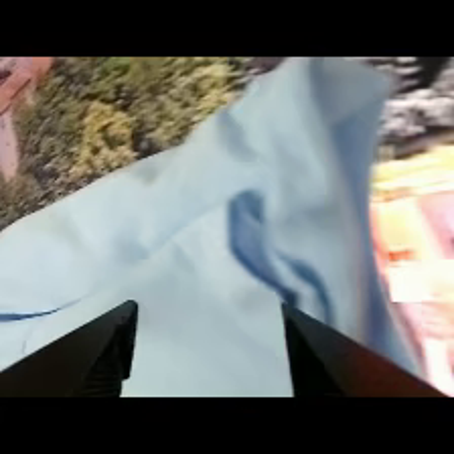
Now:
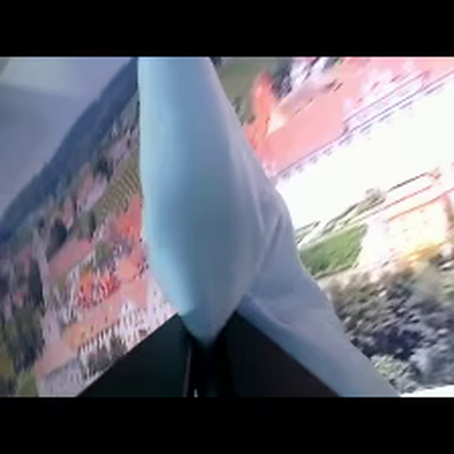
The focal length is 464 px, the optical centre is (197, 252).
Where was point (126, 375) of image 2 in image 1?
on the gripper
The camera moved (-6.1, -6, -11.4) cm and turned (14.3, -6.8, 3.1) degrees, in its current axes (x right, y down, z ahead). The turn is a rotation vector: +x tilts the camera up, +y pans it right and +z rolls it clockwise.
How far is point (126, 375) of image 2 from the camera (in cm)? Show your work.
Match in image 1: it moves with the camera, so can't triangulate
Depth ≈ 13.1 cm
